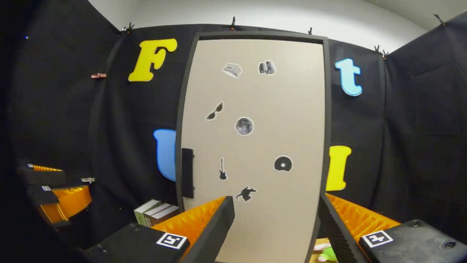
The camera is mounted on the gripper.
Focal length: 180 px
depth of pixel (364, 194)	80.8 cm.
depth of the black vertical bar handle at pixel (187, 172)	43.8 cm.
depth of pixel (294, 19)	104.0 cm.
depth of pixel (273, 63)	42.6 cm.
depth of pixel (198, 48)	46.5 cm.
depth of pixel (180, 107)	46.1 cm.
